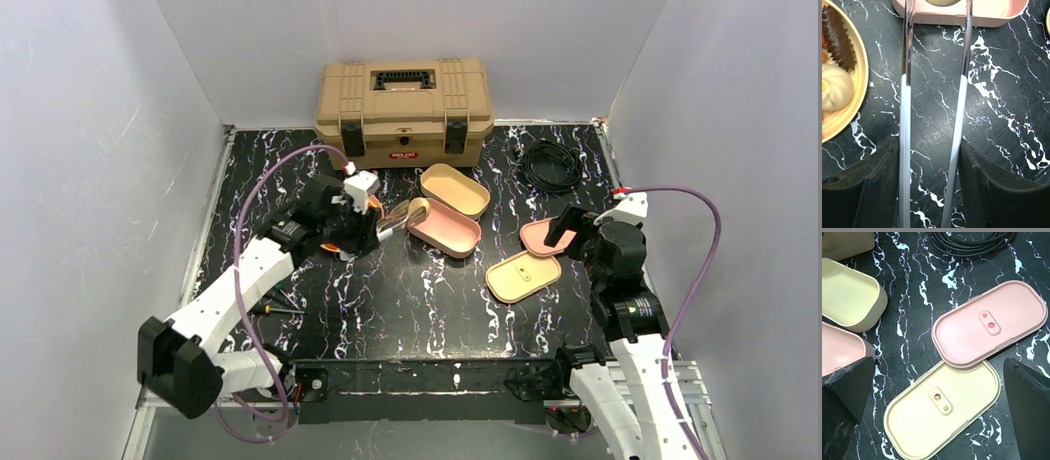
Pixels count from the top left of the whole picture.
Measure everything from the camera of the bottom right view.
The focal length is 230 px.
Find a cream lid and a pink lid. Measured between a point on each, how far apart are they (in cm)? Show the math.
Cream lid: at (943, 415), depth ≈ 34.4 cm
Pink lid: at (989, 323), depth ≈ 37.4 cm
Gap in the image plane ≈ 15.8 cm
Depth gap = 37.4 − 34.4 = 3.0 cm
Total distance = √(gap in the image plane² + depth gap²) = √(15.8² + 3.0²) = 16.1 cm
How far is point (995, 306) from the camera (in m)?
0.385
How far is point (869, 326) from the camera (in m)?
0.409
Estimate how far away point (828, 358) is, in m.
0.418
